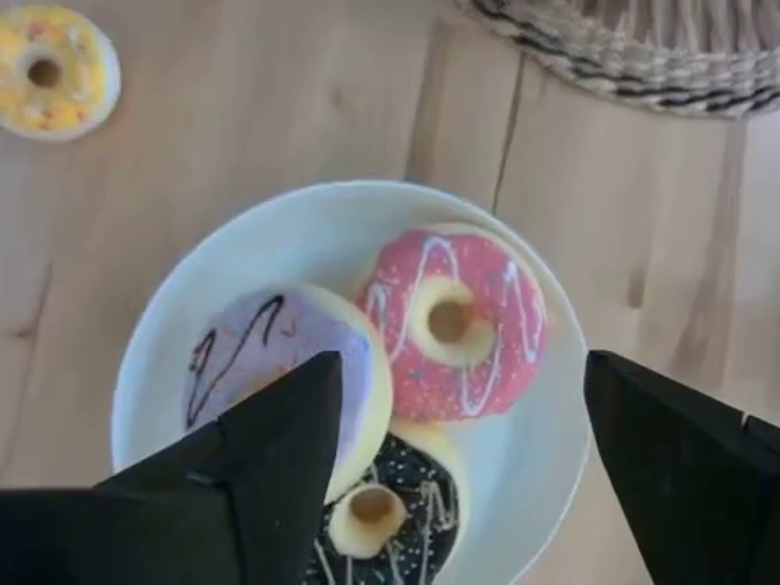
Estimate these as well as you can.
lateral correction for the white plate at x=226, y=267 ... left
the white plate at x=226, y=267 depth along approach from the jaw tips ... 3.9 inches
